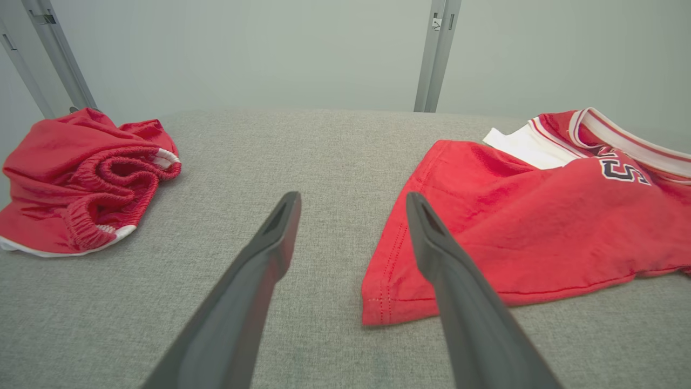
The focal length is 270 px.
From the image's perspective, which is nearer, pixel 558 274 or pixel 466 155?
pixel 558 274

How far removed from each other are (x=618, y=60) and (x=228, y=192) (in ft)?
3.414

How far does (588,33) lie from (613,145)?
610mm

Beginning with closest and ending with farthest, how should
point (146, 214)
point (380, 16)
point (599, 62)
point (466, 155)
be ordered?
point (146, 214) < point (466, 155) < point (380, 16) < point (599, 62)

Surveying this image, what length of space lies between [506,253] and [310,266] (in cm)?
14.2

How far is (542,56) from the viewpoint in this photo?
682mm

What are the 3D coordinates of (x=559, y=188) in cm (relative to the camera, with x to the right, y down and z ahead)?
(18.1, 0.1, 21.8)

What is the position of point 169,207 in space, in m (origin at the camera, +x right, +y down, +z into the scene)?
(-0.156, 0.018, 0.234)

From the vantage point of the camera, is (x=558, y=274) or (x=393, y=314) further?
(x=558, y=274)

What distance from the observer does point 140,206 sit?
22.5 centimetres

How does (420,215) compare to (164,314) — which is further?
(164,314)

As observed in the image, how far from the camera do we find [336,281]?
186 mm

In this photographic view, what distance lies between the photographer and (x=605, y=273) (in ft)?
0.604

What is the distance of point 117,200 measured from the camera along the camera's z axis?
0.215 meters

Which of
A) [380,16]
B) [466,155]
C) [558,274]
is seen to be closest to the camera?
[558,274]

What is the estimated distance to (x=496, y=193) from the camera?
0.241 meters

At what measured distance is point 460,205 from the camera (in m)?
0.234

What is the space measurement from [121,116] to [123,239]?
727mm

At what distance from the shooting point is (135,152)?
0.233 metres

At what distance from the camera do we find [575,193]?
0.701 ft

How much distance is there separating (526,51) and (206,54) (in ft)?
2.663

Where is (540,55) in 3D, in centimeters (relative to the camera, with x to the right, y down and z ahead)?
(52.0, -34.8, 68.0)

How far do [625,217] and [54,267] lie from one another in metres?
0.457
